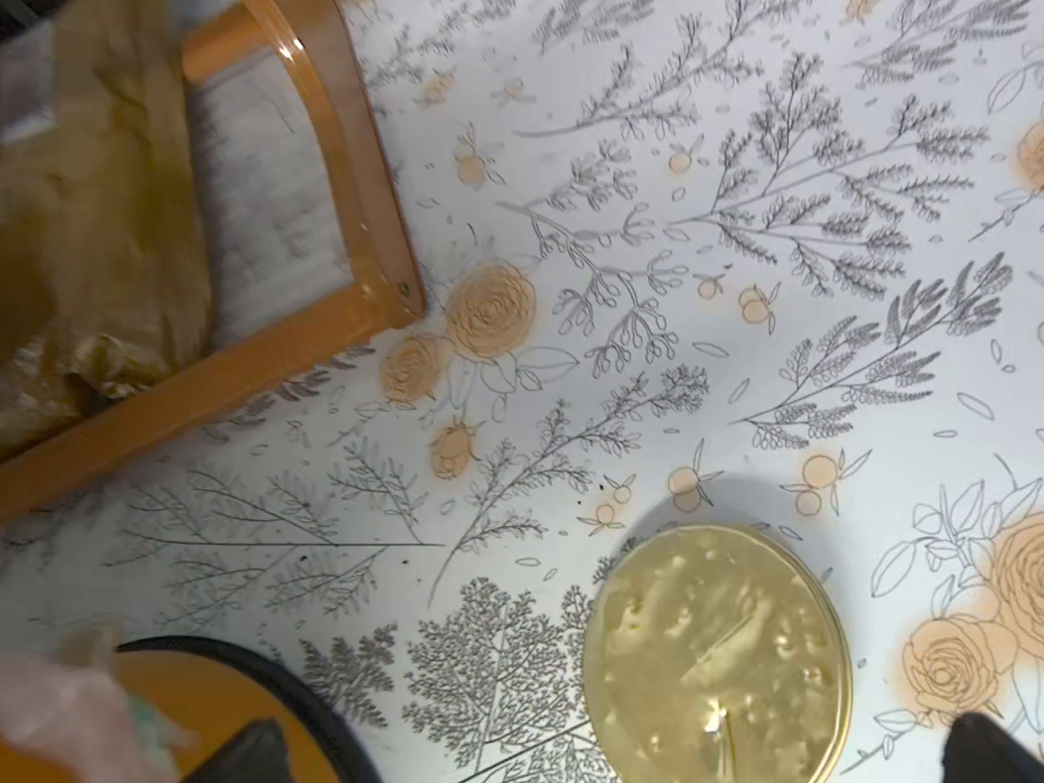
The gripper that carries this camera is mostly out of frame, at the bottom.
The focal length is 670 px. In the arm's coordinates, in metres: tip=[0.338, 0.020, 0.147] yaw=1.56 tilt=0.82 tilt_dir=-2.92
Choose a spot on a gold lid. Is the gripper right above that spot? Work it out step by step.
Gold lid: at (718, 677)
Going straight down, the gripper lands at: (708, 680)
Offset right in the picture ≈ 0.004 m
Offset up in the picture ≈ 0.001 m
Picture right, in the arm's axes = (cos(yaw), sin(yaw)) = (cos(1.56), sin(1.56)) = (0.011, 1.000)
Picture up, in the arm's axes = (-sin(yaw), cos(yaw)) = (-1.000, 0.011)
Move = offset right × picture right + offset up × picture up = 0.004 × (0.011, 1.000) + 0.001 × (-1.000, 0.011) = (-0.001, 0.004) m
Goal = tip + move = (0.338, 0.020) + (-0.001, 0.004) = (0.337, 0.024) m
Distance to move = √((-0.001)² + 0.004²) = 0.004 m
Lined up (within 0.02 m)? 0.004 < 0.02, so yes
